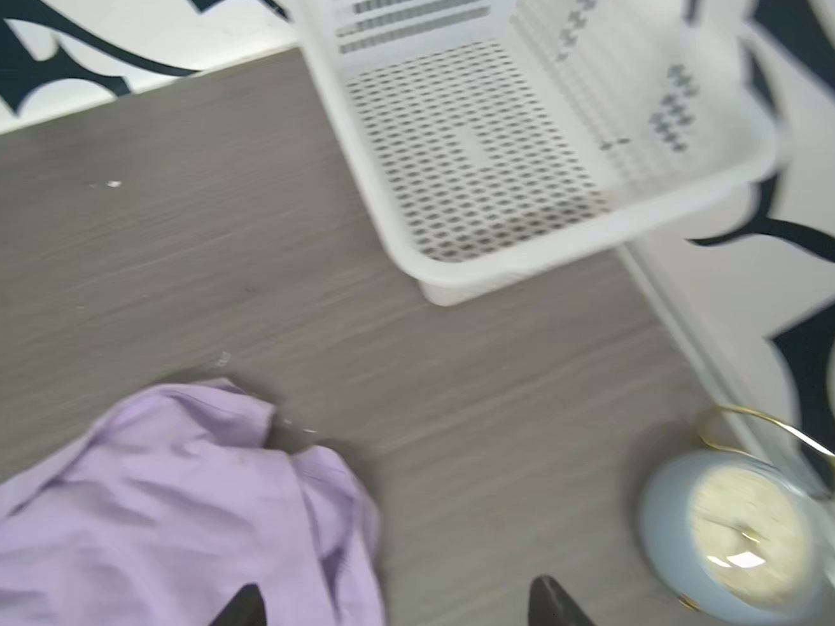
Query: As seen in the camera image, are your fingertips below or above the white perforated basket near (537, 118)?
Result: Below.
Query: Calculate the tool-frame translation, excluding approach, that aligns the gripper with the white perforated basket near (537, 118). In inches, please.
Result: Right 5.2 inches; up 3.6 inches.
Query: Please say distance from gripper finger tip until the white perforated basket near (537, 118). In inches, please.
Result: 16.2 inches.
